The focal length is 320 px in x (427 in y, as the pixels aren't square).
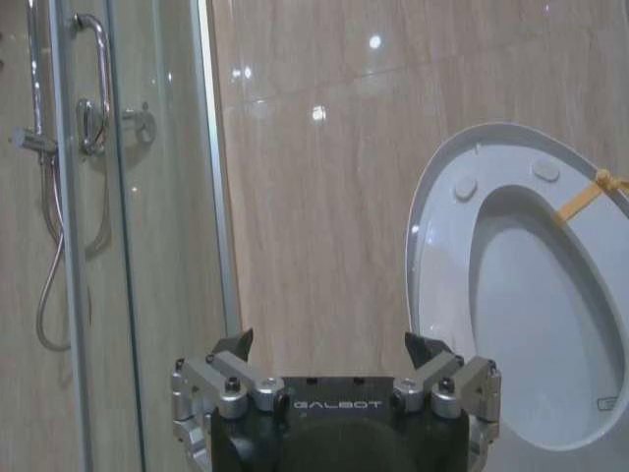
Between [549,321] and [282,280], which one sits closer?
[549,321]

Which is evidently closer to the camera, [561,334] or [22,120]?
[561,334]

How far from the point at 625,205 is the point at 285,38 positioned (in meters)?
0.79

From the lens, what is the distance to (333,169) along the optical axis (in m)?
0.85

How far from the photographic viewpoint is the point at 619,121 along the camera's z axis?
749 millimetres

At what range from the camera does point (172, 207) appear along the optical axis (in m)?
0.63

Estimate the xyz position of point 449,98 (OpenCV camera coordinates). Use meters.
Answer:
(0.348, -0.273, 0.818)

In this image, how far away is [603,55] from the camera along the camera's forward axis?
77.1cm

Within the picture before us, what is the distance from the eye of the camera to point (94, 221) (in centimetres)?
44.3

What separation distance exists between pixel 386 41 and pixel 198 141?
53.1cm

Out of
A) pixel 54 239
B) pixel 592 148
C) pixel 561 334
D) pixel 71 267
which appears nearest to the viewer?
pixel 71 267

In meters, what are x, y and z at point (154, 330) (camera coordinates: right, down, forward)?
(-0.264, 0.113, 0.525)

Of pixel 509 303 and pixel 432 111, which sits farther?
pixel 432 111

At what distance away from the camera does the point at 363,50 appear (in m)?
0.86

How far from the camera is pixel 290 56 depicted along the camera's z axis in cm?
88.0

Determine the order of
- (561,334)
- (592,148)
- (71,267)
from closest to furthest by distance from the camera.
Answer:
(71,267)
(561,334)
(592,148)

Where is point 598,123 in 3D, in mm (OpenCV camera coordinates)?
(683, -210, 757)

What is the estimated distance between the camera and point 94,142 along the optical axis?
45.9cm

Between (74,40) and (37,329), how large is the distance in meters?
0.70

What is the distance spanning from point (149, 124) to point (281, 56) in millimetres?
423

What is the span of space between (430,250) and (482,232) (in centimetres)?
10.2

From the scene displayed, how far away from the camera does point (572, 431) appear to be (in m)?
0.47

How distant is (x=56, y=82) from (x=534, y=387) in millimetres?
779
